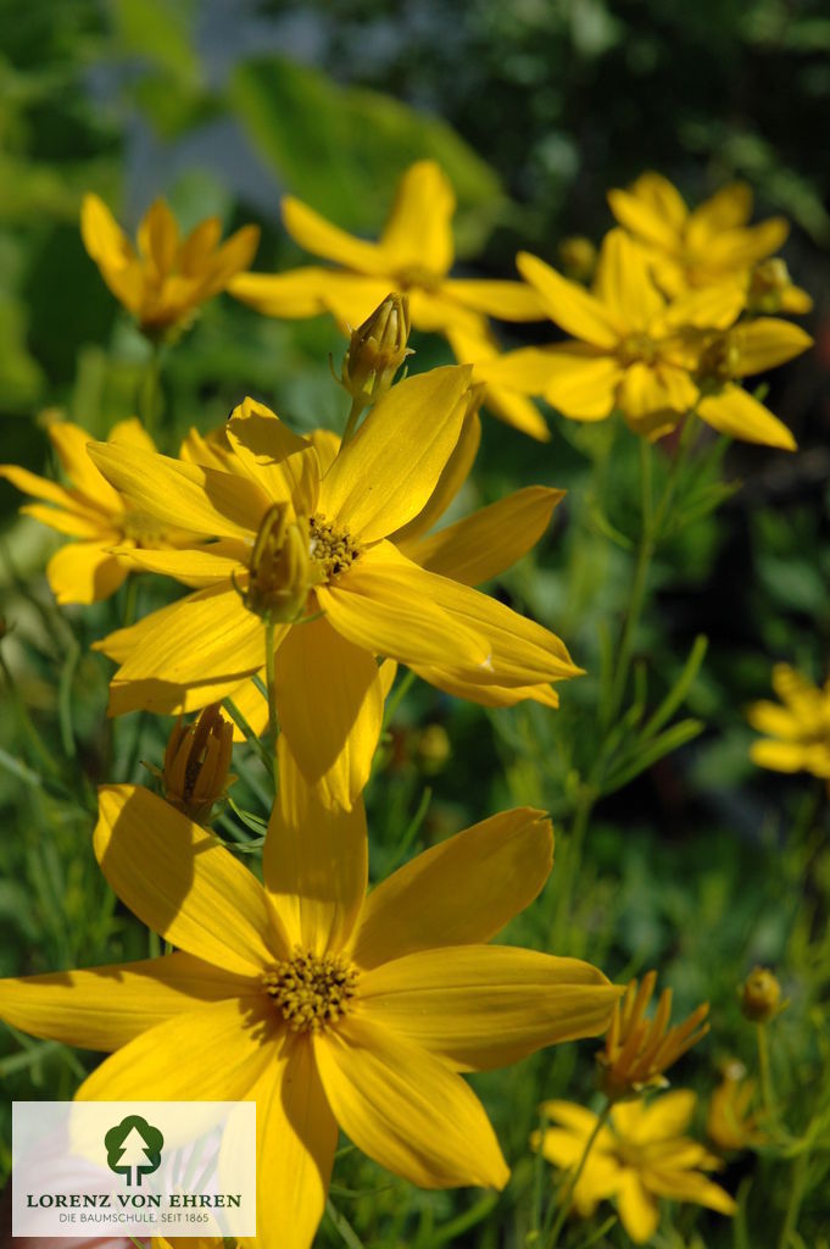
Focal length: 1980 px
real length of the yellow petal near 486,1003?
2.4 cm
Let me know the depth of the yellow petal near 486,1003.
19.0 cm
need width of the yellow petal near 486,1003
1.2 cm
